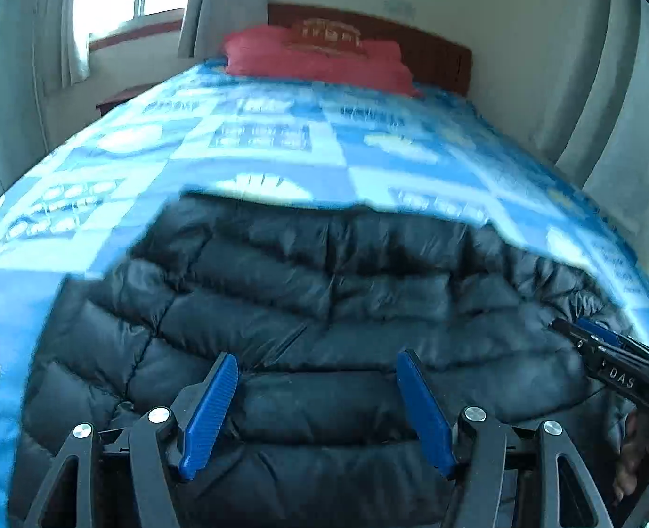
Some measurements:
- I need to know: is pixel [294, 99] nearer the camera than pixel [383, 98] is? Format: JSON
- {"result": true}
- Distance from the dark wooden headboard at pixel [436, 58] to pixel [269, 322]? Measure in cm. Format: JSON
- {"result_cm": 169.1}
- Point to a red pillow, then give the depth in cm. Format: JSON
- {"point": [314, 58], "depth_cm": 92.7}
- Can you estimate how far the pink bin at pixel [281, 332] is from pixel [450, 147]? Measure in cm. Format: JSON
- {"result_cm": null}
